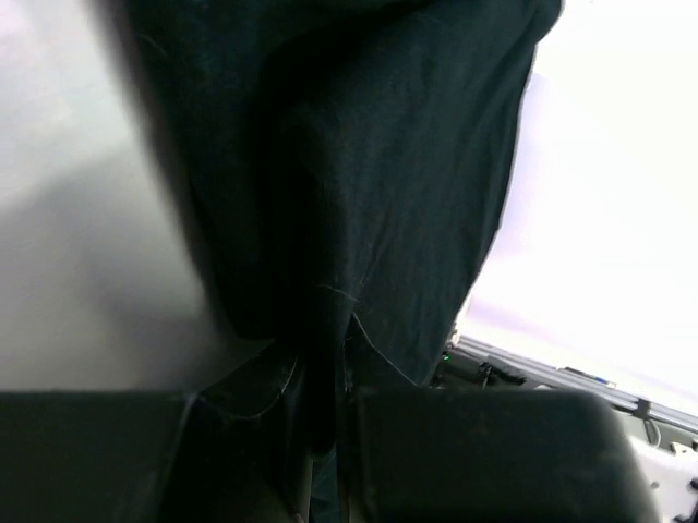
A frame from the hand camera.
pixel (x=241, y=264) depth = 0.10 m
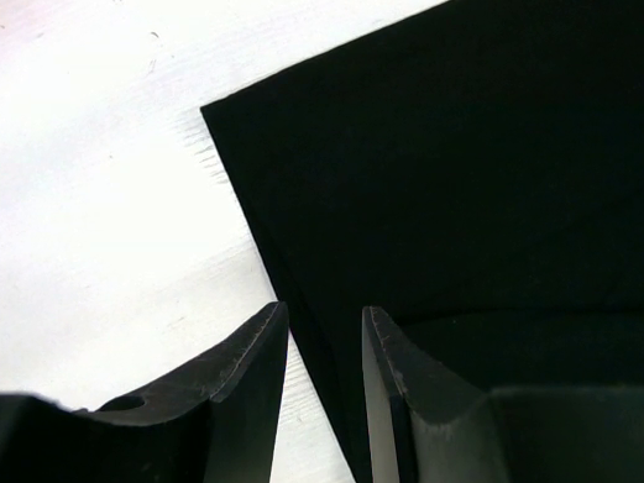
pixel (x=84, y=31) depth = 0.28 m
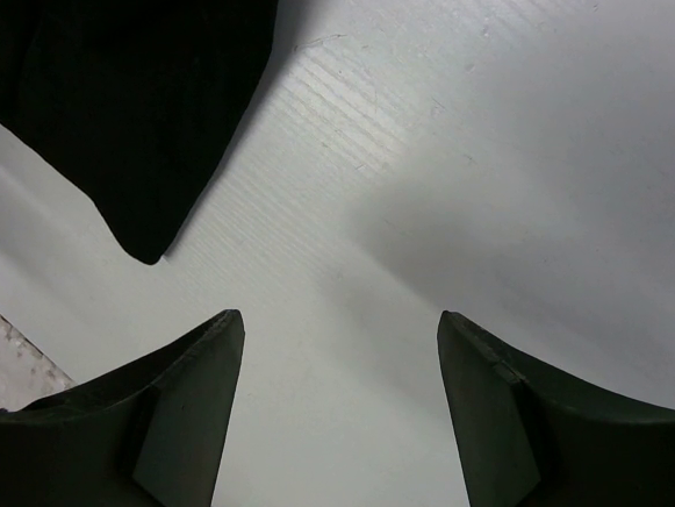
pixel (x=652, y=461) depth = 0.05 m
